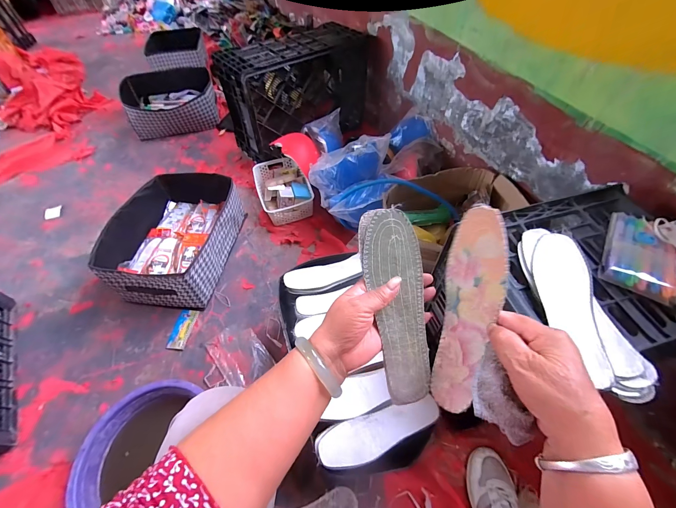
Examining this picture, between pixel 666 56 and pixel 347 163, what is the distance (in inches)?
26.96

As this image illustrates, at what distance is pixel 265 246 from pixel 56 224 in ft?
2.771

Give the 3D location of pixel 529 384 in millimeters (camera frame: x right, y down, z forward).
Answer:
(155, 106, 238)

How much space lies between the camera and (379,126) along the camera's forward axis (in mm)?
1529

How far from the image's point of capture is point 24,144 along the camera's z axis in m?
1.480

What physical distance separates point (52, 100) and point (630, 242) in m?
2.438

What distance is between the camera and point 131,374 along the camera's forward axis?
820 millimetres

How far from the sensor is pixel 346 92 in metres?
1.446

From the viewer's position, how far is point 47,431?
74.9 centimetres

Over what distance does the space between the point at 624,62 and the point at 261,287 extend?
1.020 m

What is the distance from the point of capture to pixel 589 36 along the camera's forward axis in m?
0.613

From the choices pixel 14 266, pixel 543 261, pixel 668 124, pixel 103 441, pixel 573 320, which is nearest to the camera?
pixel 573 320

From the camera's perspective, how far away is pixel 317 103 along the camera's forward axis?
4.271 feet

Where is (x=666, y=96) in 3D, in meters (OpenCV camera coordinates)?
(0.573, -0.274, 0.513)

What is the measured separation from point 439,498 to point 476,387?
556 mm

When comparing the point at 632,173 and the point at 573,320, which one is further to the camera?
the point at 632,173

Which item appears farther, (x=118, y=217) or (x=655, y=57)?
(x=118, y=217)

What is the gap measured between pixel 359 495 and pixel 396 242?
0.626 meters

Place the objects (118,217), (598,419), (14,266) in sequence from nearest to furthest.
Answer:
1. (598,419)
2. (118,217)
3. (14,266)

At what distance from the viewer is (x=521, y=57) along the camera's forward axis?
28.65 inches

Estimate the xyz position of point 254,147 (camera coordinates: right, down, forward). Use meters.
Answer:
(-0.350, -0.448, 1.235)

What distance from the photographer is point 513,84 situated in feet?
2.508

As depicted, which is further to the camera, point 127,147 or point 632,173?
point 127,147
